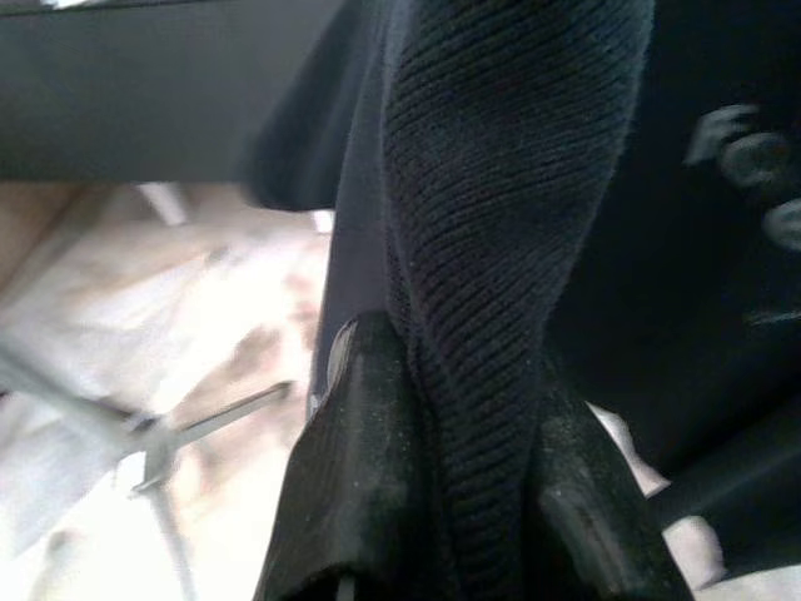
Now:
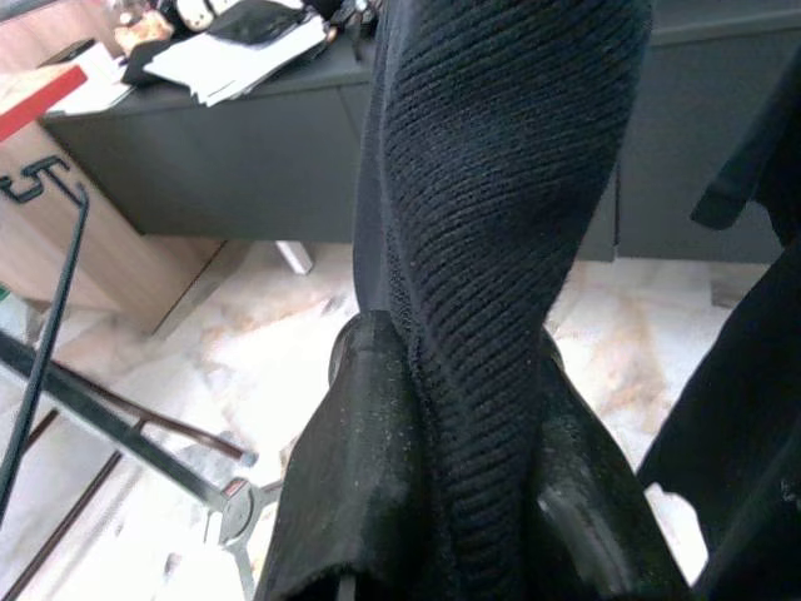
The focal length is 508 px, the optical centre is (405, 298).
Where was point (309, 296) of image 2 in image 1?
[188, 247]
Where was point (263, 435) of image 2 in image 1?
[154, 393]
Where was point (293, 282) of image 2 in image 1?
[166, 234]
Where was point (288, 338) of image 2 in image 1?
[170, 292]
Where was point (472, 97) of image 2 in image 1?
on the gripper
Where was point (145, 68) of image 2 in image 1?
out of view
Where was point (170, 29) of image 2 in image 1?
out of view
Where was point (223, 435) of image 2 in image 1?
[103, 399]
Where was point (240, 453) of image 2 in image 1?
[128, 415]
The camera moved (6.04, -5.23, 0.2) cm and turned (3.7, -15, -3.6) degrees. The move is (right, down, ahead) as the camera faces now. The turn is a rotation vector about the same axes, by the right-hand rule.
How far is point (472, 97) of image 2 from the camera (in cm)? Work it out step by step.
Same point in image 1: it moves with the camera, so can't triangulate
Depth by eye ≈ 5.9 cm
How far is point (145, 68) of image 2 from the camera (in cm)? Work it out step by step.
Same point in image 1: out of view, so can't triangulate
Depth by eye ≈ 91.9 cm
